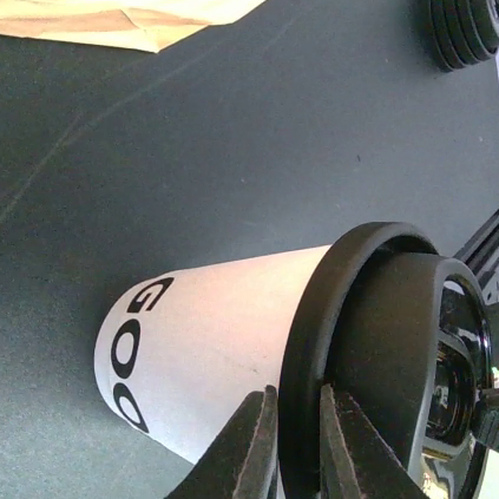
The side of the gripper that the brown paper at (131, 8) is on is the left.
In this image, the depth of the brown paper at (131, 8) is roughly 13.0 centimetres.
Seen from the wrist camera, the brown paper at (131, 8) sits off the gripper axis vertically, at 7.8 centimetres up.
